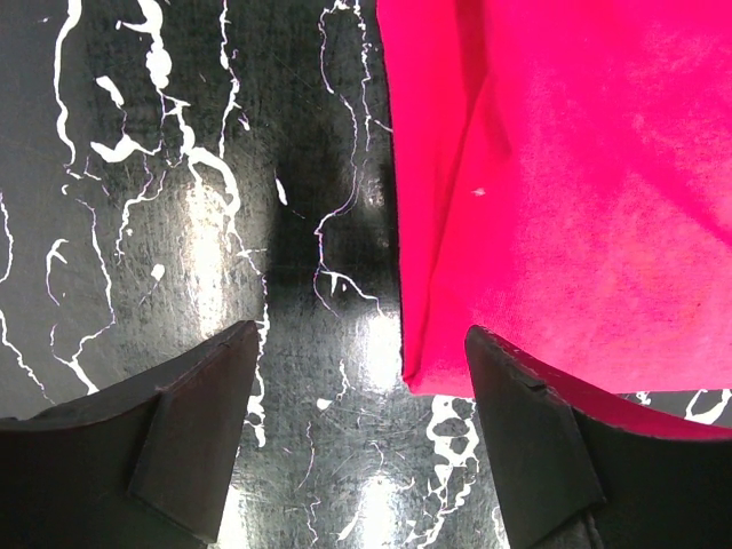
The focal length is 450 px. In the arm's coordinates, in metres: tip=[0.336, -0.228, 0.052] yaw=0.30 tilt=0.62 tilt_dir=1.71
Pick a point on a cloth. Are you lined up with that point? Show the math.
Cloth: pixel (563, 128)
Going straight down, the gripper lands at: (352, 299)
Gap right in the picture ≈ 0.078 m
Gap up in the picture ≈ 0.070 m
Picture right, in the arm's axes = (cos(yaw), sin(yaw)) = (cos(0.30), sin(0.30)) = (0.955, 0.296)
Picture up, in the arm's axes = (-sin(yaw), cos(yaw)) = (-0.296, 0.955)
Move = gap right * picture right + gap up * picture up = 0.078 * (0.955, 0.296) + 0.070 * (-0.296, 0.955) = (0.054, 0.090) m
Target = tip + move = (0.336, -0.228) + (0.054, 0.090) = (0.390, -0.138) m
Distance to move = sqrt(0.054^2 + 0.090^2) = 0.105 m
Lined up (within 0.02 m)? 0.105 >= 0.02, so no
